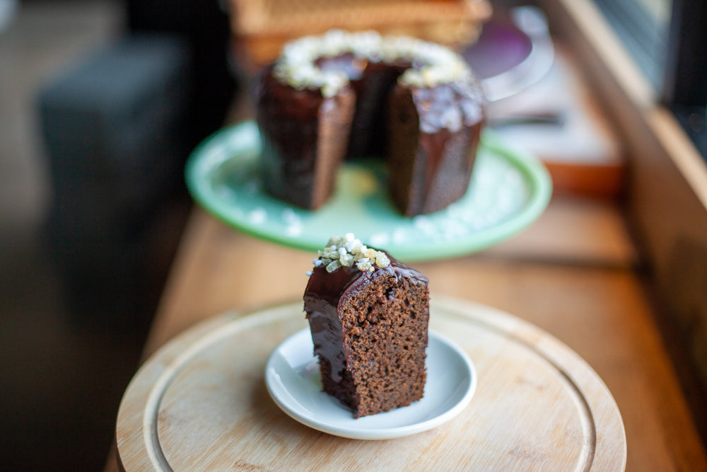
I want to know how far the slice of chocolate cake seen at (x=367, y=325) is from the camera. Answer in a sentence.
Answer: The distance from the camera to the slice of chocolate cake seen at (x=367, y=325) is 59.5cm.
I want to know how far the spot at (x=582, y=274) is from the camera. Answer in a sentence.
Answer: The distance from the camera to the spot at (x=582, y=274) is 80.3cm.
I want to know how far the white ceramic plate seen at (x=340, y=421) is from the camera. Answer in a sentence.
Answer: The distance from the camera to the white ceramic plate seen at (x=340, y=421) is 59.7cm.
